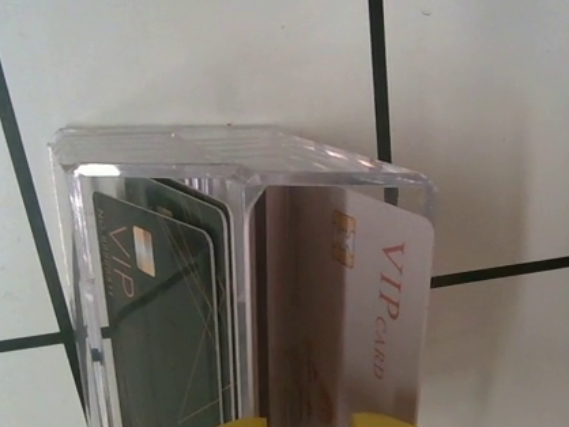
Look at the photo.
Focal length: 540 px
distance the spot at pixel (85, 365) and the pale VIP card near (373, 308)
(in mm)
Approximately 100 mm.
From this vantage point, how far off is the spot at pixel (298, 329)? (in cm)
About 14.2 cm from the camera.
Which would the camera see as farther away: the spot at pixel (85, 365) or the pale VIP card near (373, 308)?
The farther one is the spot at pixel (85, 365).
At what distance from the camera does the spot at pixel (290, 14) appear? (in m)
0.143 m from the camera.
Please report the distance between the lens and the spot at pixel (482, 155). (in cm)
It's about 15.8 cm away.
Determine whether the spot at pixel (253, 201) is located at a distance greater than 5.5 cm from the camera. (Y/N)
Y
